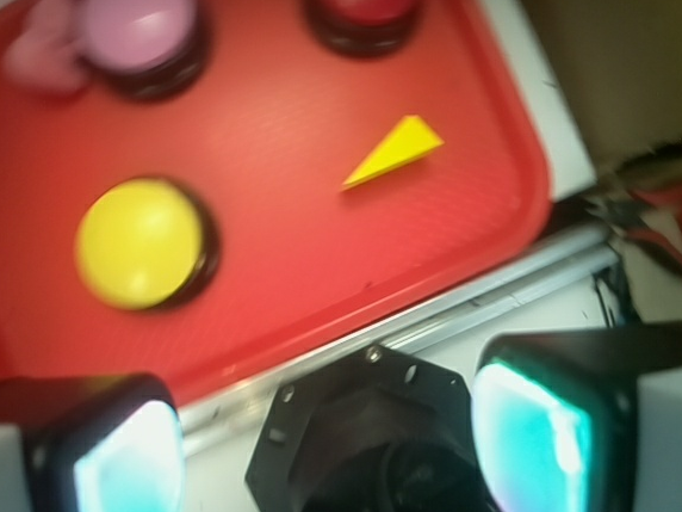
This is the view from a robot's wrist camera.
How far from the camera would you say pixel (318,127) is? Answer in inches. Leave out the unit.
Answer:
10.7
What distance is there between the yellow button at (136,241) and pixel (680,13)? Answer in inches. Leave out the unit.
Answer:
13.3
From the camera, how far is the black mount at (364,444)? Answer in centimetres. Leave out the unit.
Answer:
19.4
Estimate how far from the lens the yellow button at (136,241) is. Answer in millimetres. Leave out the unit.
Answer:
225
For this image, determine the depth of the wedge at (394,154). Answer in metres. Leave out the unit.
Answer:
0.246
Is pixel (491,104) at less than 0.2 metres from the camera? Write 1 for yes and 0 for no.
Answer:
0
